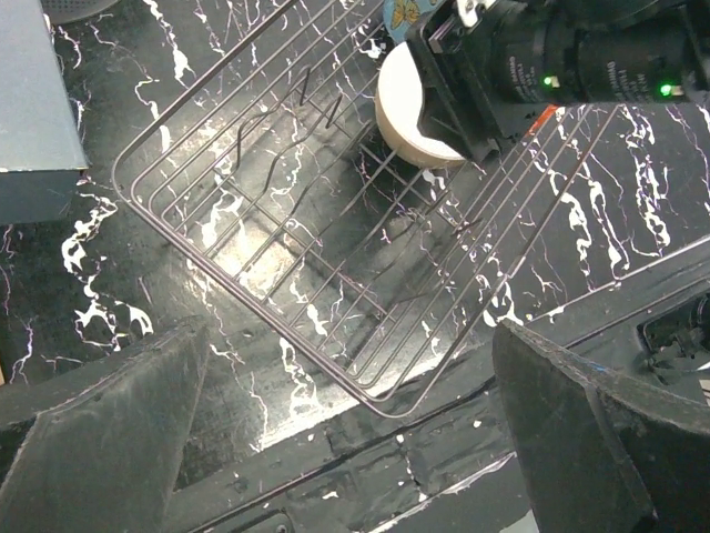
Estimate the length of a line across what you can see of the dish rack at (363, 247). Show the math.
Real span ≈ 34.5 cm
Edges: (222, 58), (506, 280)
Span in pixels = √((506 - 222)² + (280 - 58)²) = 360 px
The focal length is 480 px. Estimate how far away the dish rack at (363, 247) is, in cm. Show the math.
Depth = focal length × real span / span in pixels = 480 × 34.5 / 360 = 46.0 cm
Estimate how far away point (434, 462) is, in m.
0.432
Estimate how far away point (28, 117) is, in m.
0.156
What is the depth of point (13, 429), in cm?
6.6
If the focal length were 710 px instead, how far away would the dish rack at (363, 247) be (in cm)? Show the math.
Depth = focal length × real span / span in pixels = 710 × 34.5 / 360 = 68.0 cm
